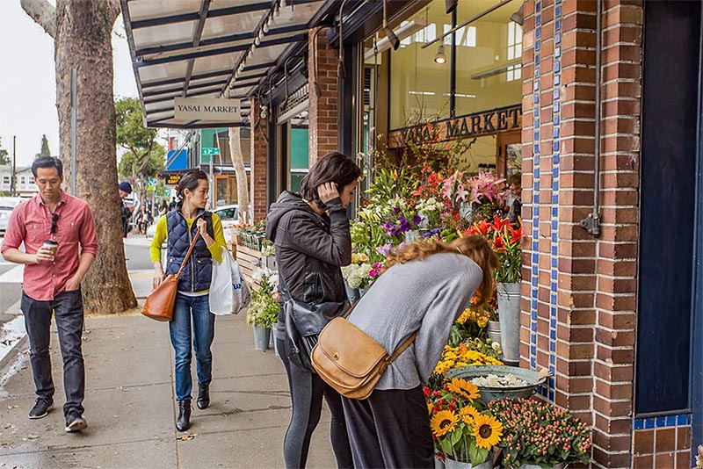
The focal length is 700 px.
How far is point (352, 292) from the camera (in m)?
5.945
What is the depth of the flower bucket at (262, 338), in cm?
710.2
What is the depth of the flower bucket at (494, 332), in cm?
459.6
